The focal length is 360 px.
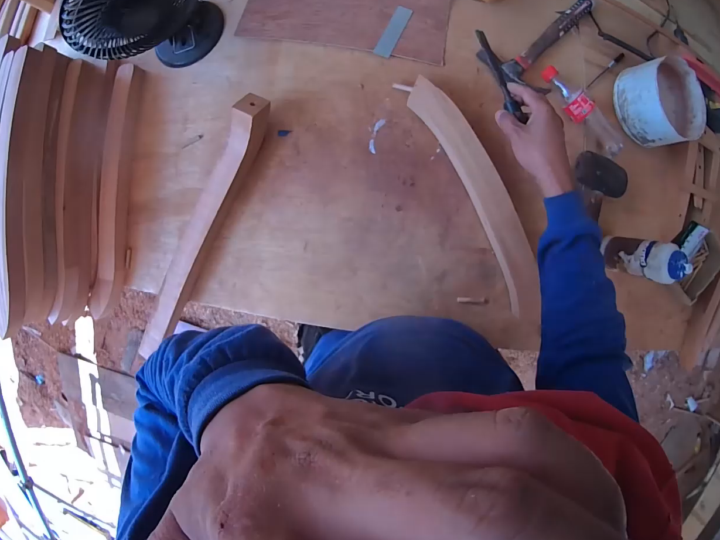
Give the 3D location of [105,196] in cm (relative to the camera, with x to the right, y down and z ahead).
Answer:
(-47.2, -13.4, 54.0)

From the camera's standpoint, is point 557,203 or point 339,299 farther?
point 339,299

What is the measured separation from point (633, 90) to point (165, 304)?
88.3 cm

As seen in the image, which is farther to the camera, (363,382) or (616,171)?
(616,171)

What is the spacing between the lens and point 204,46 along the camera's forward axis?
0.52m

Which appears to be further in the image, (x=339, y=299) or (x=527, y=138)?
(x=339, y=299)

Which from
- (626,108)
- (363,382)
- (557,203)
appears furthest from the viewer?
(626,108)

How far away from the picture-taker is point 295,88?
0.54 metres

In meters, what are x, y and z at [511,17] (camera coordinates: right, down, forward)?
(0.295, -0.466, 0.509)

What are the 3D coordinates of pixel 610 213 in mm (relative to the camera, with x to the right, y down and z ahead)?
(432, -90, 503)

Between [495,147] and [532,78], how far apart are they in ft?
0.48

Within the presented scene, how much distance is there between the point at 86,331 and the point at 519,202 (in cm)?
190.1

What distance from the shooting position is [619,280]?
0.54 m

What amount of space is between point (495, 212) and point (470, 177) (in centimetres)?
6.3

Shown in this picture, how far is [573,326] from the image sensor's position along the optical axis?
1.201 ft

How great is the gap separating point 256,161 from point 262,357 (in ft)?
1.49

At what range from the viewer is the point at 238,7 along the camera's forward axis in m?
0.51

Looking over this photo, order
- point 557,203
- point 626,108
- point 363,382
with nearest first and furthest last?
point 363,382 < point 557,203 < point 626,108

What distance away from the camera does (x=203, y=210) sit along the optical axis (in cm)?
53.7

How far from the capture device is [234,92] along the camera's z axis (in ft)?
1.79

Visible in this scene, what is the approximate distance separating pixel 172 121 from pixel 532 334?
730 mm

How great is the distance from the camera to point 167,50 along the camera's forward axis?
513 millimetres

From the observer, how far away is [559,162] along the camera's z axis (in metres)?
0.35
